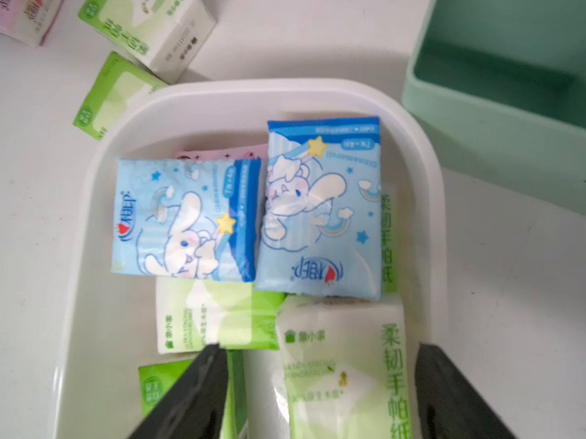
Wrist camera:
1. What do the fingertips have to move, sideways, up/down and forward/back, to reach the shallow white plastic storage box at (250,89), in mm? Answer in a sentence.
Head 30 millimeters to the left, 54 millimeters up and 89 millimeters forward.
